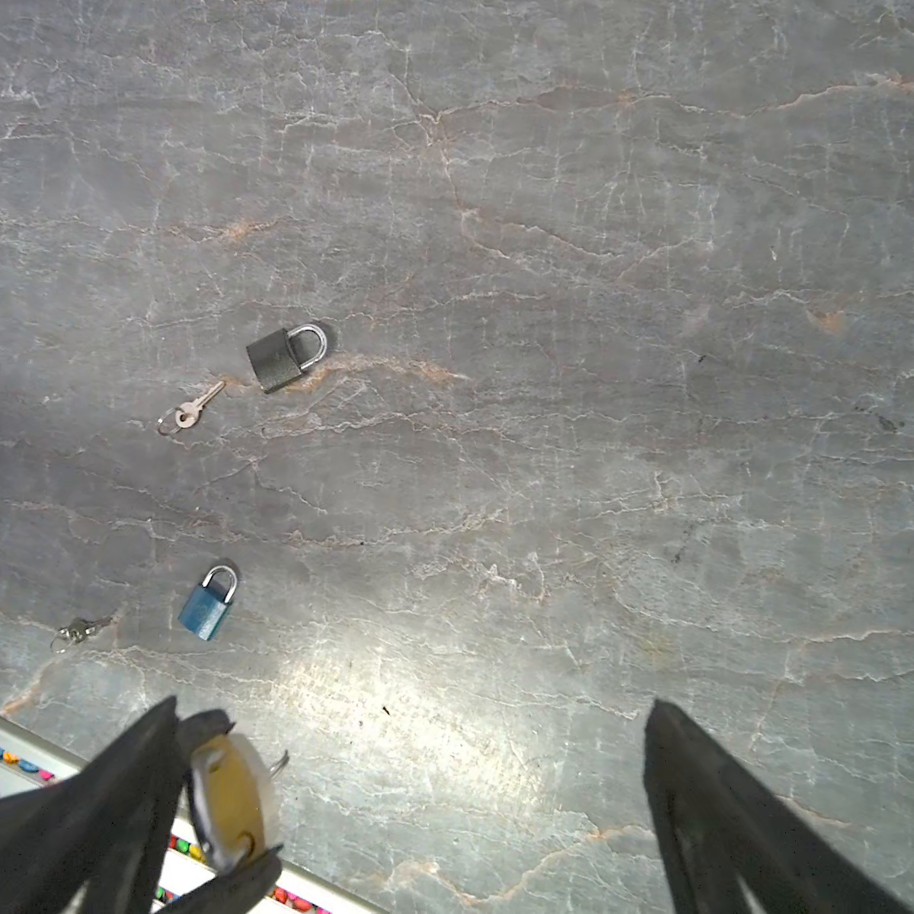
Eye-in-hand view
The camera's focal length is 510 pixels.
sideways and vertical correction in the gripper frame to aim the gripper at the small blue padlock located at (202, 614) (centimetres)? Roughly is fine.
left 13 cm, down 15 cm
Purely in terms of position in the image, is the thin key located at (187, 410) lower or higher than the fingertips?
higher
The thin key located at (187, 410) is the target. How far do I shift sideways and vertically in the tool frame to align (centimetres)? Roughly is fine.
left 15 cm, down 5 cm
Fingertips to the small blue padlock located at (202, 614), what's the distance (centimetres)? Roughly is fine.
27 cm
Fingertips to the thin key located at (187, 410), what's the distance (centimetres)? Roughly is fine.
30 cm
